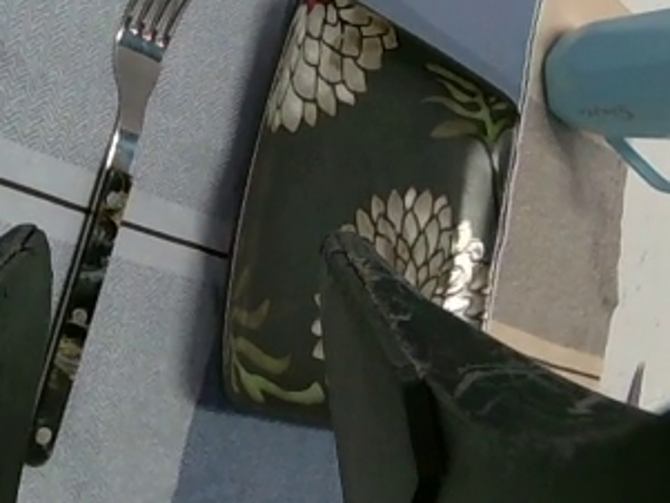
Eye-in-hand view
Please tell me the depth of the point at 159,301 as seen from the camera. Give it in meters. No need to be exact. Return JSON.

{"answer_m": 0.37}

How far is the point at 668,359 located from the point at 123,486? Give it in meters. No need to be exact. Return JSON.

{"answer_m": 0.52}

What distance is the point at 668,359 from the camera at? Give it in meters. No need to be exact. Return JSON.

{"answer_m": 0.75}

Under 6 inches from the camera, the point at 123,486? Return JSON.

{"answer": false}

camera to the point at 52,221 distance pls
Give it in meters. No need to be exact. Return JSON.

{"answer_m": 0.32}

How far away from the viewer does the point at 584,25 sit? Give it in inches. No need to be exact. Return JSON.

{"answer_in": 23}

